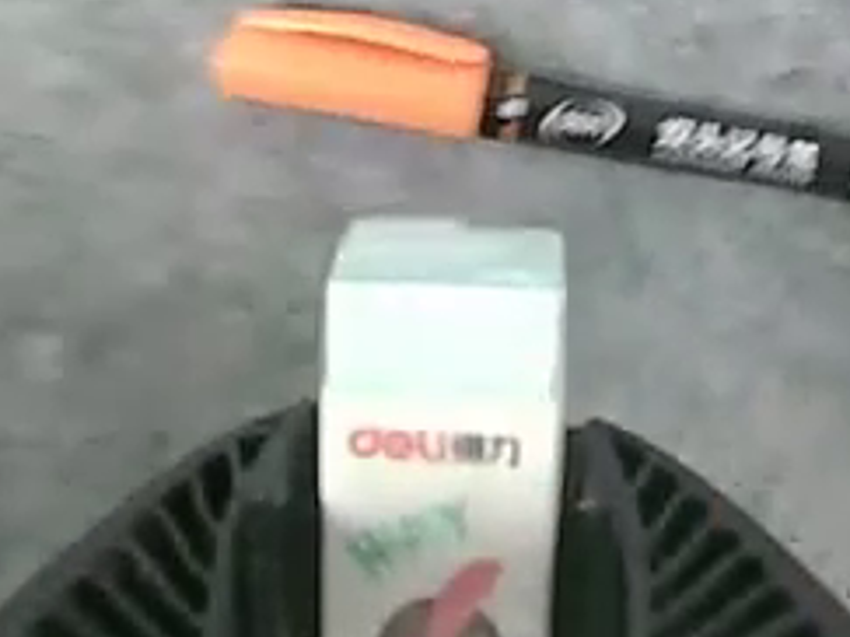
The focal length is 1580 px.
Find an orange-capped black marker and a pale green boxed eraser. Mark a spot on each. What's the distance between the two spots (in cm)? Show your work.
Orange-capped black marker: pixel (669, 141), depth ≈ 23.7 cm
Pale green boxed eraser: pixel (445, 383), depth ≈ 12.5 cm
Difference across the image ≈ 3.8 cm
Depth difference = 23.7 - 12.5 = 11.2 cm
Total distance = √(difference across the image² + depth difference²) = √(3.8² + 11.2²) = 11.8 cm
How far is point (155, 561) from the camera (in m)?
0.12
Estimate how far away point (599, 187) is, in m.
0.24
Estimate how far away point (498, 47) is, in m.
0.25
